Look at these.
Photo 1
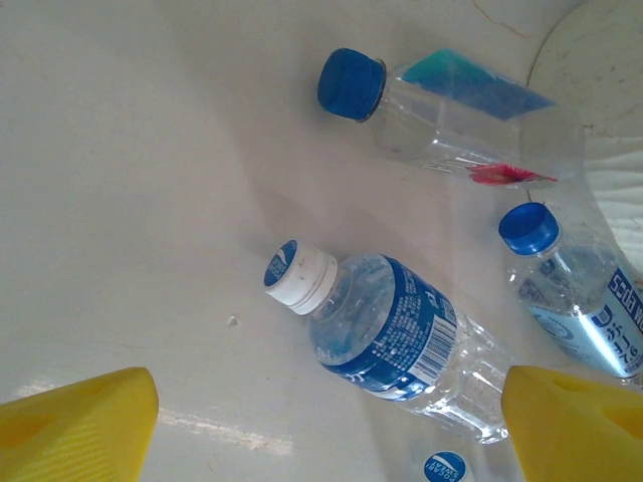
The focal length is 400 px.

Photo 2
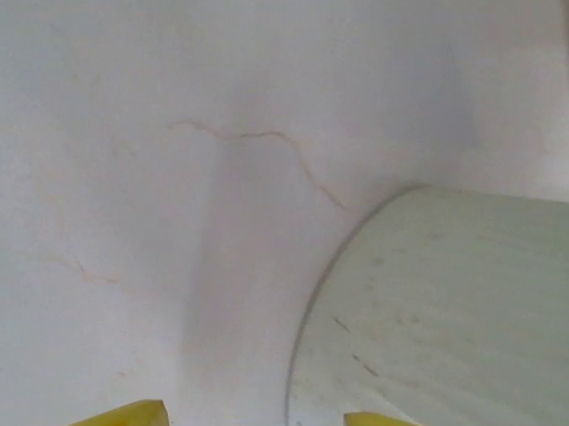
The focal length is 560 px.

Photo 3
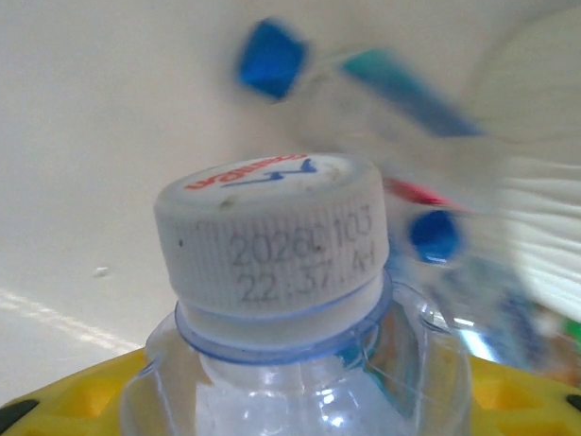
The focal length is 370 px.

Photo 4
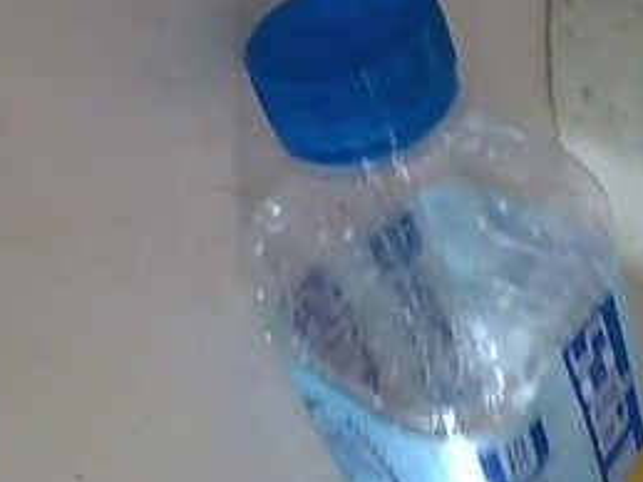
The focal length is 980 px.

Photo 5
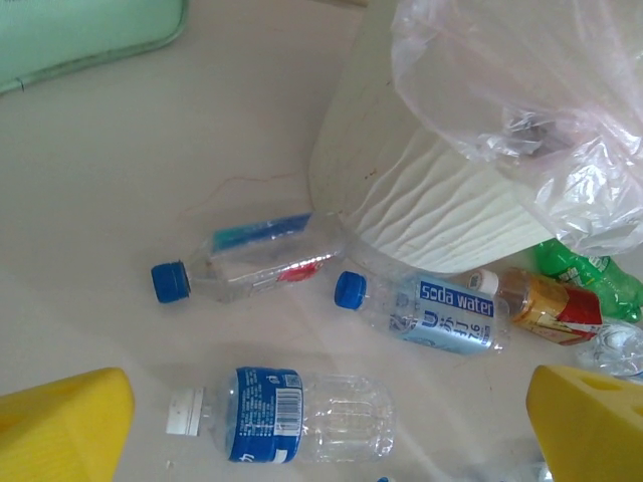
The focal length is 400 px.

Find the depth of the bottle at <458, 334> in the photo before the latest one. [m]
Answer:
0.169 meters
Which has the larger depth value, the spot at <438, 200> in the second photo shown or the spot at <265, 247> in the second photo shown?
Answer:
The spot at <438, 200> in the second photo shown
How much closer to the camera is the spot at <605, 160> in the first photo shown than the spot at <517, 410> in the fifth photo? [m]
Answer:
0.157 meters
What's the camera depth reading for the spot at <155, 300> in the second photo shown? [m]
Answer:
0.226 meters
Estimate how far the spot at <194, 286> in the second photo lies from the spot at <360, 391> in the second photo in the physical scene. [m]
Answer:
0.091 meters
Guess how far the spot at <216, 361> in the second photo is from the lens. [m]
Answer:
0.258 meters
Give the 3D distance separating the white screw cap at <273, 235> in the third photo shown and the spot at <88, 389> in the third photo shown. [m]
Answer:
0.045 meters
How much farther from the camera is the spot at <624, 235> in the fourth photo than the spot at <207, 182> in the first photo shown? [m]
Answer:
0.072 meters
